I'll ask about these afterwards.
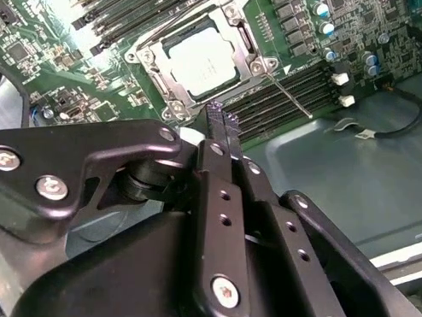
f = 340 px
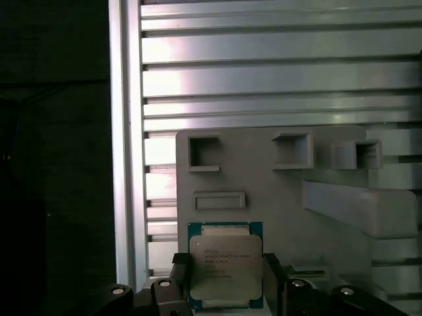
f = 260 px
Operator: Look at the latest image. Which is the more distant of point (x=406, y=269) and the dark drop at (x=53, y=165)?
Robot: The dark drop at (x=53, y=165) lies farther out.
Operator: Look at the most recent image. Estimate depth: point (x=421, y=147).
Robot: It's 30.2 centimeters away.
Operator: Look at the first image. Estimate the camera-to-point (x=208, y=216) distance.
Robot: 8.1 centimeters.
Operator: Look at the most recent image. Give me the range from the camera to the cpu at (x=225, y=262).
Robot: Maybe 15.1 centimeters.
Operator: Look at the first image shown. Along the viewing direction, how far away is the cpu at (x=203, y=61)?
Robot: About 25.2 centimeters.
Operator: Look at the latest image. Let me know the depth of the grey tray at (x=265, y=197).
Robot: I'd estimate 29.5 centimeters.
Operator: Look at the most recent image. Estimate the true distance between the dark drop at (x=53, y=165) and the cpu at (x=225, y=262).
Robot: Roughly 121.1 centimeters in a straight line.
